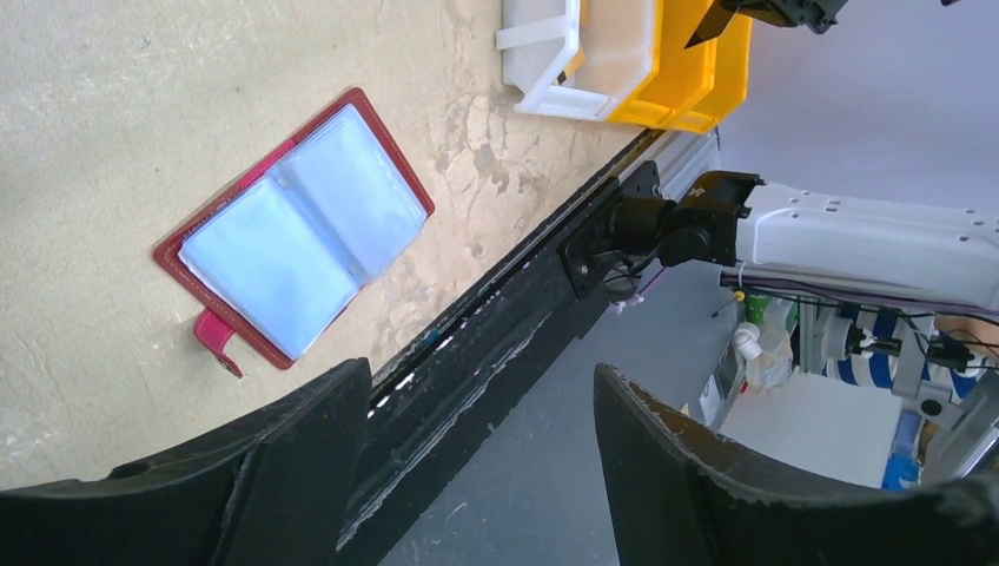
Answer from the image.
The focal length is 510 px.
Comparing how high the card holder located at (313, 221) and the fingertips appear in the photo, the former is higher.
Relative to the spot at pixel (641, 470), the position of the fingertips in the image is higher.
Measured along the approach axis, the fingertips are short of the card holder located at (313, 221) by 15.7 cm.
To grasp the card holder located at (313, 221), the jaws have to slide left.
